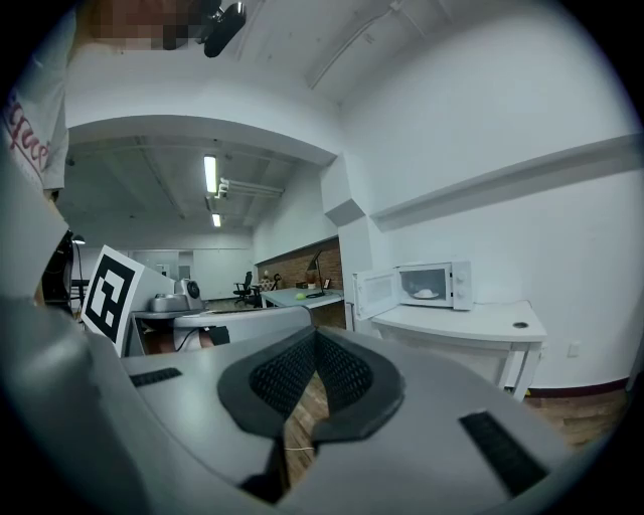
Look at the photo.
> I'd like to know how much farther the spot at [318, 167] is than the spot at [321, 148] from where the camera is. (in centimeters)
84 centimetres
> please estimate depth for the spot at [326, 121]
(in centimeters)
138 centimetres
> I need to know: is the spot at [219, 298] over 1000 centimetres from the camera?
no
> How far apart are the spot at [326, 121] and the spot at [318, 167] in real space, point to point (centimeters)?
75 centimetres
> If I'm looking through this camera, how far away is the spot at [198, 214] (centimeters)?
468 centimetres
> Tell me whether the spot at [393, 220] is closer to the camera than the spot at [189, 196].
yes
